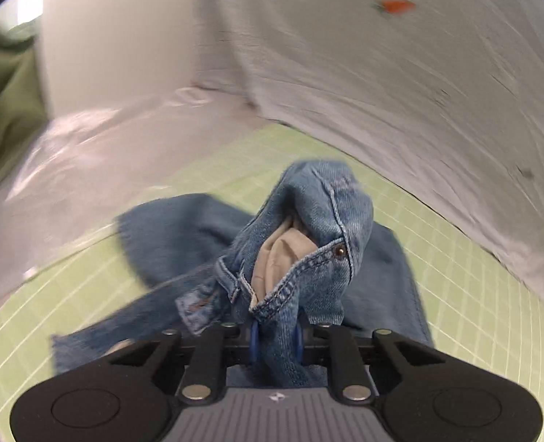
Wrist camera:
Of pixel 147,234 and the green gridded mat at pixel 459,275, which lies nearer to the camera?
Closer: pixel 147,234
Of pixel 449,239 and pixel 248,393, which lies nearer to the camera?
Closer: pixel 248,393
Of pixel 153,259 and pixel 322,140, which lies nearer to the camera?
Closer: pixel 153,259
From where this photo was taken, how far away is pixel 80,160?
It's roughly 35.9 centimetres from the lens.
Give the 3D distance separating the green gridded mat at pixel 459,275 and pixel 322,140.
About 34.2 centimetres apart.
Give me the range from the camera to pixel 233,153.
Estimated at 42.1 centimetres.
